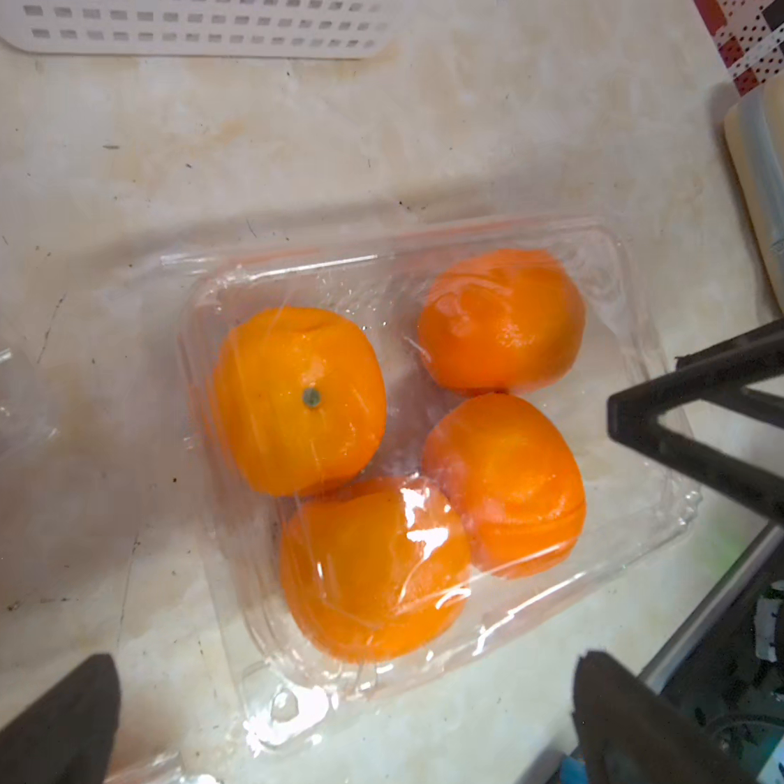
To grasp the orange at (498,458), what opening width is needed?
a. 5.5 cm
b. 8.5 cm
a. 5.5 cm
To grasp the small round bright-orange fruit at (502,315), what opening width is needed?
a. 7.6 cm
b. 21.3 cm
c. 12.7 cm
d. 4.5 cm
a. 7.6 cm
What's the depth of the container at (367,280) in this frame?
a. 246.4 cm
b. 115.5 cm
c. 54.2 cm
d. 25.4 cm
d. 25.4 cm
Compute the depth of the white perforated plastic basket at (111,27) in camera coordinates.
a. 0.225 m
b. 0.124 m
a. 0.225 m
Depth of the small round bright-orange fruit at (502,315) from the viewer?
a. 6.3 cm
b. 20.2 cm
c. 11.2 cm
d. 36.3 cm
b. 20.2 cm
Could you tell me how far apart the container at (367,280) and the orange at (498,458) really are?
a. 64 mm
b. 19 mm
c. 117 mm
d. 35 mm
c. 117 mm
